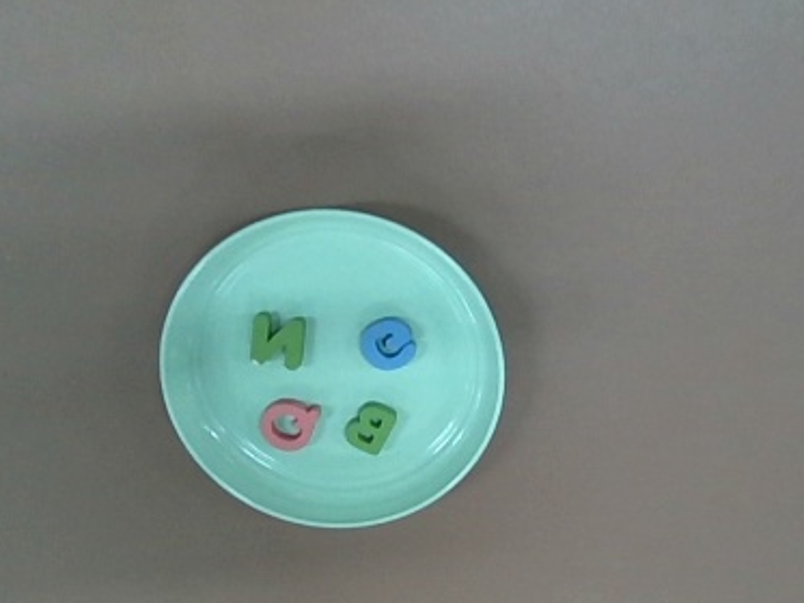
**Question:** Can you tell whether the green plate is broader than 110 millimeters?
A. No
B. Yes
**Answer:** B. Yes

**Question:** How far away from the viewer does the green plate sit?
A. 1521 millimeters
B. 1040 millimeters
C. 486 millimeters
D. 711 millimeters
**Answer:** C. 486 millimeters

